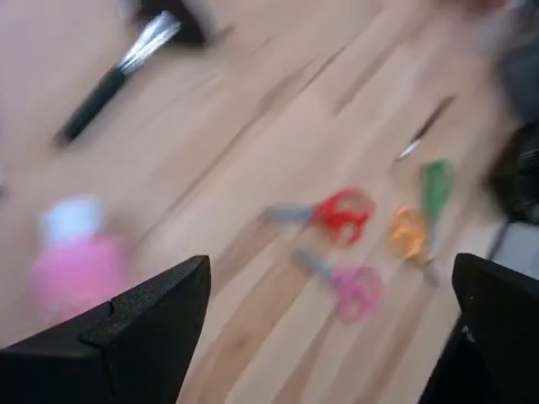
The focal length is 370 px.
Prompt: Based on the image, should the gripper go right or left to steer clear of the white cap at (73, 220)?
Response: right

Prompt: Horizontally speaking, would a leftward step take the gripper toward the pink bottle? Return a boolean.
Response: true

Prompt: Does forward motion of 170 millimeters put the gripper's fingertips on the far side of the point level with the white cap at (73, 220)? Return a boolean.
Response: true

